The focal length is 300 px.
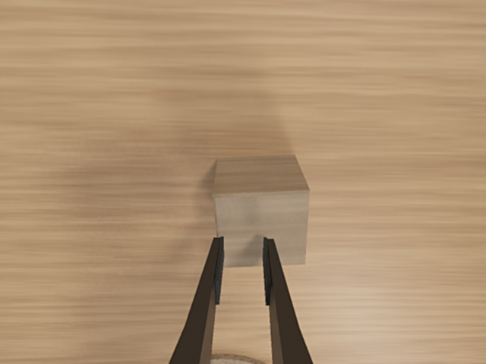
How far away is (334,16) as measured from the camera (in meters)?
0.12

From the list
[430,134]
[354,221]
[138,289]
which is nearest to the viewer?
[430,134]

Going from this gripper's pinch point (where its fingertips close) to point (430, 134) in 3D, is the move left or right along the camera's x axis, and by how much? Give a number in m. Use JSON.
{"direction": "right", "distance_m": 0.087}

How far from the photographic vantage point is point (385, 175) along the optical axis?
0.15m

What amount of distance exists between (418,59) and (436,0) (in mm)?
21

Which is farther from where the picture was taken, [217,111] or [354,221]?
[354,221]

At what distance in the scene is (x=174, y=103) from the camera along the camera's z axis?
0.13 m

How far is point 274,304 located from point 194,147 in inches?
3.28

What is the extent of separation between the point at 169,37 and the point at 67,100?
0.05 metres

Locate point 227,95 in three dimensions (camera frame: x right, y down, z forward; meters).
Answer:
(-0.007, -0.038, 0.132)

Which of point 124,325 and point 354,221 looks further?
point 124,325

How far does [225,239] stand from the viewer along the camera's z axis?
4.82 inches

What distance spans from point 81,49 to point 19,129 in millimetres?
49

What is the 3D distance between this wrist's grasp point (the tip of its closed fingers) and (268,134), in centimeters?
5.4

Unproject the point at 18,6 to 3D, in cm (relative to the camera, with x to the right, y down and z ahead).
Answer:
(-8.6, -6.7, 11.6)

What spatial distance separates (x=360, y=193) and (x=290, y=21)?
0.291ft

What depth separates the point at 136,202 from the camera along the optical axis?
0.515 ft

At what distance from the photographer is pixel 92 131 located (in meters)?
0.14

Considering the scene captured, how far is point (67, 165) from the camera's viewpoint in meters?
0.15

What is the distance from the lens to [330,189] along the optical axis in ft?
0.51

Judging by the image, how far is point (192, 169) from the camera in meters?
0.15

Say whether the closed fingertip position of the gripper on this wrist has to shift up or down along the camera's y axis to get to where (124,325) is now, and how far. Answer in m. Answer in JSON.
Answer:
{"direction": "down", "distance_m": 0.070}

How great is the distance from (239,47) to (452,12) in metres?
0.08

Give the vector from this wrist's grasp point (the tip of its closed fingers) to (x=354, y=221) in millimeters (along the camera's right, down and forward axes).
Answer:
(60, -3, 48)

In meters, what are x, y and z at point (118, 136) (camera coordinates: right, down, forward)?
(-0.057, -0.021, 0.140)

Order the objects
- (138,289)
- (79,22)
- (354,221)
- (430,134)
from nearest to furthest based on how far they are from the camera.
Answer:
(79,22), (430,134), (354,221), (138,289)
